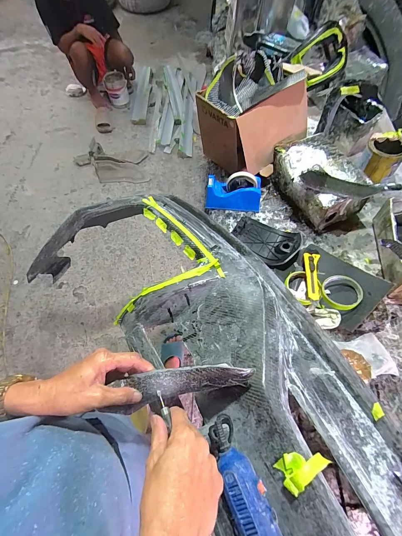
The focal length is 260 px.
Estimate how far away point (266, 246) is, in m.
0.68
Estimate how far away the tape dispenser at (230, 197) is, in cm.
75.5
